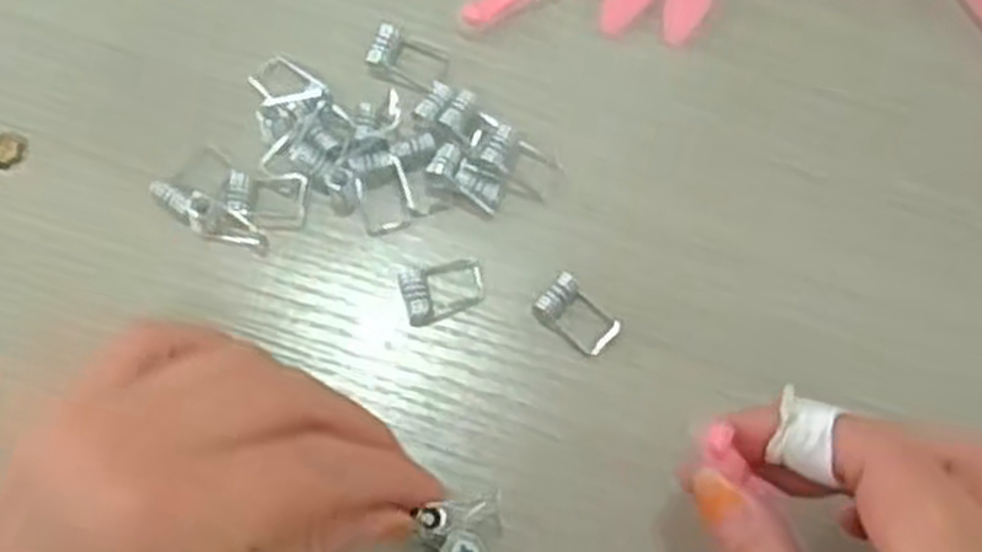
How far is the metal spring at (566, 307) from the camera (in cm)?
30.6
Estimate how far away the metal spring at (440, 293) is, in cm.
30.7
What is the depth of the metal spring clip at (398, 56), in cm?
32.6
